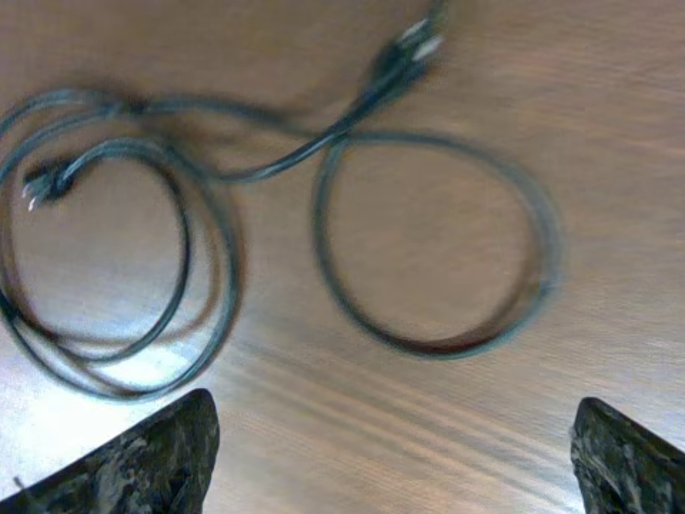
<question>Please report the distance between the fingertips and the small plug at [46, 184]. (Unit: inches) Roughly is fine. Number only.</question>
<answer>13</answer>
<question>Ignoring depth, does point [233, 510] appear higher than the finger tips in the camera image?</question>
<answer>no</answer>
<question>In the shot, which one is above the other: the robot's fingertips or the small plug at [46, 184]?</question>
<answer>the small plug at [46, 184]</answer>
